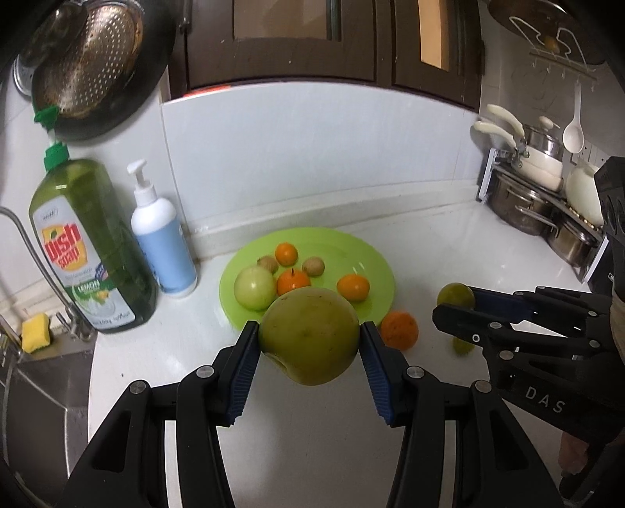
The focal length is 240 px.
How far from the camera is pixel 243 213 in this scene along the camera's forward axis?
35.8 centimetres

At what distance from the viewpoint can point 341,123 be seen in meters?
0.326

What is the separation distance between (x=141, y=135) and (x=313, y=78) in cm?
28.6

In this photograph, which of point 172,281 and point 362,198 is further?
point 362,198

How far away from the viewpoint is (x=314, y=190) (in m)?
0.384

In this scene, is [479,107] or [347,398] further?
[479,107]

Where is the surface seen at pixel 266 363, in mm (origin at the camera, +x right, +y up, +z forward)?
(-44, -100, 227)

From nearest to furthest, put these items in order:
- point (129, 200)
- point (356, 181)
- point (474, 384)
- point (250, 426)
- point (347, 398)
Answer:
point (474, 384) → point (250, 426) → point (347, 398) → point (129, 200) → point (356, 181)

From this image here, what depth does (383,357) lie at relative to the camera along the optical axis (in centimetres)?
8.7

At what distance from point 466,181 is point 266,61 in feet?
1.821

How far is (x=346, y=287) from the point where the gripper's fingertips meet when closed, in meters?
0.145

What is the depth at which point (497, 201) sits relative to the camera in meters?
0.480

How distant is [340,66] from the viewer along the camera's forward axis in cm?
31.6

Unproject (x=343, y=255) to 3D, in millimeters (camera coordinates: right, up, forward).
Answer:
(49, 14, 345)

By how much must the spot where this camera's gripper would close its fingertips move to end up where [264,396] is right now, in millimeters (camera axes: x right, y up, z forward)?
(-43, -88, 69)

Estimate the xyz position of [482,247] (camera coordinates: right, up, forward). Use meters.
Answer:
(0.337, 0.034, 0.379)

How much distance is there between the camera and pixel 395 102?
328 millimetres

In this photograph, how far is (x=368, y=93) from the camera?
0.305m

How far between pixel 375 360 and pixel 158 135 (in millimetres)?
339

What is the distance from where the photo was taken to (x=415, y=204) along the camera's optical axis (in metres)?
0.471

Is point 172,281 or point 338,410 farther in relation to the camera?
point 172,281

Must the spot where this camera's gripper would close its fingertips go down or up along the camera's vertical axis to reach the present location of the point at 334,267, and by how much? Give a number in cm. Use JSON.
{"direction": "up", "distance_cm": 3.1}

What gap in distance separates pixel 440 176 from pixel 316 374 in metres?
0.545

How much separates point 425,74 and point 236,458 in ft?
2.309

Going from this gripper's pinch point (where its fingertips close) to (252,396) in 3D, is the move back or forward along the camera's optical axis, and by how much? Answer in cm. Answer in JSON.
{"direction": "forward", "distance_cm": 6.8}

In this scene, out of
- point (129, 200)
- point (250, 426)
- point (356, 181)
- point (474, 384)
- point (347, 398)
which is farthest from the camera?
point (356, 181)
